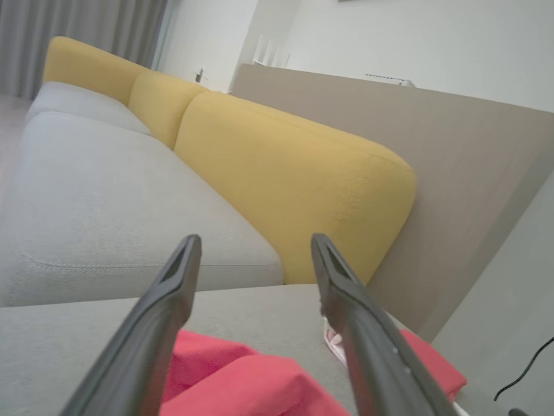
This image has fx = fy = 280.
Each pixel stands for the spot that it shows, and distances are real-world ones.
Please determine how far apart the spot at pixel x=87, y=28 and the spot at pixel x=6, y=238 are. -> About 3.14 m, straight-line.
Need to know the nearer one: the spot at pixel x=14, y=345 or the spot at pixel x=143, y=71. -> Pretty sure it's the spot at pixel x=14, y=345.
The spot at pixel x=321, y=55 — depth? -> The camera is 1.58 m from the spot at pixel x=321, y=55.
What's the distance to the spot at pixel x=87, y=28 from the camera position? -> Estimated at 2.56 m.
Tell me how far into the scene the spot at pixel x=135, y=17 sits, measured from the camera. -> About 2.76 m from the camera.
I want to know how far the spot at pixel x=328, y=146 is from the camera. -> Close to 0.74 m.
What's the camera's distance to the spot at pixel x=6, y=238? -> The depth is 0.38 m.
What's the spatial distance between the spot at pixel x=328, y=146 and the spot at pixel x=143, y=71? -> Estimated: 2.14 m.
